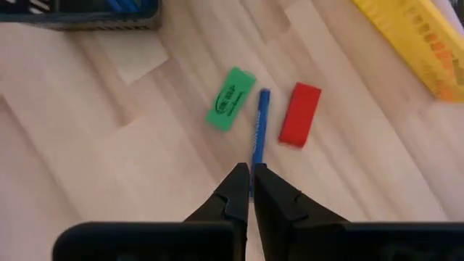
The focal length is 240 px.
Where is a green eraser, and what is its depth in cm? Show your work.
Location: (241, 80)
Edge pixels: (216, 127), (244, 71)
Apparent size = sqrt((244 - 216)^2 + (127 - 71)^2) = 63 px
Real size ≈ 4.9 cm
Depth = focal length * real size / apparent size = 240 * 4.9 / 63 = 18.7 cm
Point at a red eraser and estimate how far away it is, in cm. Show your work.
Location: (307, 93)
Edge pixels: (291, 144), (309, 85)
Apparent size = sqrt((309 - 291)^2 + (144 - 85)^2) = 62 px
Real size ≈ 4.8 cm
Depth = focal length * real size / apparent size = 240 * 4.8 / 62 = 18.6 cm
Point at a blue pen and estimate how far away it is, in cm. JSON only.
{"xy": [264, 93], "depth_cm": 18.5}
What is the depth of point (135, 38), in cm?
19.0
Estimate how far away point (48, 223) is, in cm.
19.5
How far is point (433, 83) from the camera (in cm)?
17.2
